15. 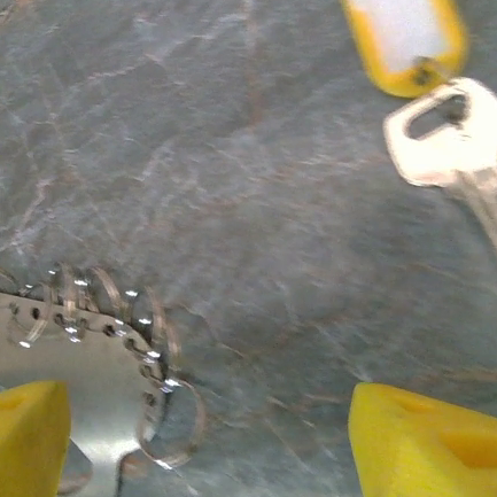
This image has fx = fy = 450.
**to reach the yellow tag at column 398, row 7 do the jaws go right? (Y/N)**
Y

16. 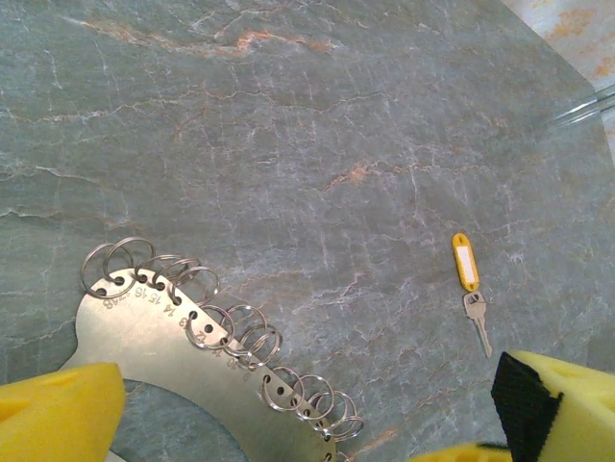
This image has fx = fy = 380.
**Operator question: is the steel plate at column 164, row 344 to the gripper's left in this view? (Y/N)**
Y

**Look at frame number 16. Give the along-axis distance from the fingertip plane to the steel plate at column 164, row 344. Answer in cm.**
5.9 cm

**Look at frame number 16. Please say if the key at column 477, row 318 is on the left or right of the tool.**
right

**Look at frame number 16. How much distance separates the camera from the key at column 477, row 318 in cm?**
30.2 cm

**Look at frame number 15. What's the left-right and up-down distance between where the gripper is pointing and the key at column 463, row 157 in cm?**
5.9 cm to the right, 4.3 cm up

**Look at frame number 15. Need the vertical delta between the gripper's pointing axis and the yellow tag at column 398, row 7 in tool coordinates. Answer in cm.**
7.5 cm up

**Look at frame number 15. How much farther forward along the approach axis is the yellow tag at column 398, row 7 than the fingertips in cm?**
5.2 cm

